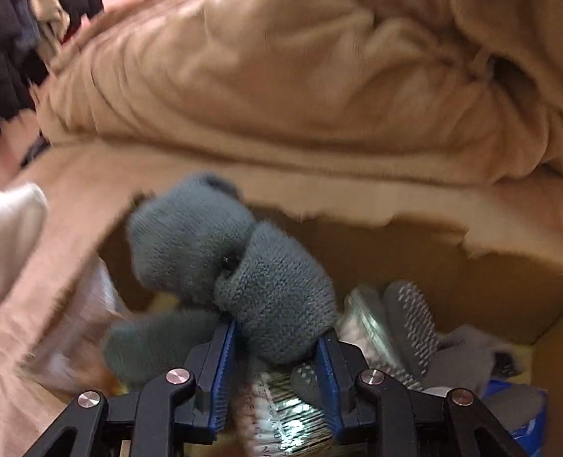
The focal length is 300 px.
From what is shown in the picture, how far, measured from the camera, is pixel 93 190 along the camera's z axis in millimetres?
336

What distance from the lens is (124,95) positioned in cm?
34.5

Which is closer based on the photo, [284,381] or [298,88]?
[284,381]

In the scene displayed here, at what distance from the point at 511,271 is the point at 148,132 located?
40.2 centimetres

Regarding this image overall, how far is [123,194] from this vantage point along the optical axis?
0.307 meters

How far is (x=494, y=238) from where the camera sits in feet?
0.596

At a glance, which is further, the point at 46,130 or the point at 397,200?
the point at 46,130

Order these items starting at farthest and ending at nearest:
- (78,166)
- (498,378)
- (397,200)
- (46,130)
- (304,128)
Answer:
(46,130)
(78,166)
(304,128)
(397,200)
(498,378)

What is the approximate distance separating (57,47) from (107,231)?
165.8 centimetres

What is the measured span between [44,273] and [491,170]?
0.437 m

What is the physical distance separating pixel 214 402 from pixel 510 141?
278 millimetres

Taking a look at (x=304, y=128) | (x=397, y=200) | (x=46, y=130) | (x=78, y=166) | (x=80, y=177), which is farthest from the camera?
(x=46, y=130)

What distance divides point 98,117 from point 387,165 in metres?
0.438

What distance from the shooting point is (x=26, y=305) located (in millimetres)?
213

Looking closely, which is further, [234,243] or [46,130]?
[46,130]

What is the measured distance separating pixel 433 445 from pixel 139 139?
477mm

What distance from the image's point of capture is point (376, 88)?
0.213 m

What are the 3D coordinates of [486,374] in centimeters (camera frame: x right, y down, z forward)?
(7.6, 5.3, 8.3)

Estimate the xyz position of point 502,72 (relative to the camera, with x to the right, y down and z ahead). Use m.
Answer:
(0.203, -0.145, 0.194)

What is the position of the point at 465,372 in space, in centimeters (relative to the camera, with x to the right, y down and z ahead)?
(6.7, 5.1, 8.5)

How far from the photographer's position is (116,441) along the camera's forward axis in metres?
0.057

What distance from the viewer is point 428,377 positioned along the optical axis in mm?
94

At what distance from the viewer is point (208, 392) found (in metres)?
0.071
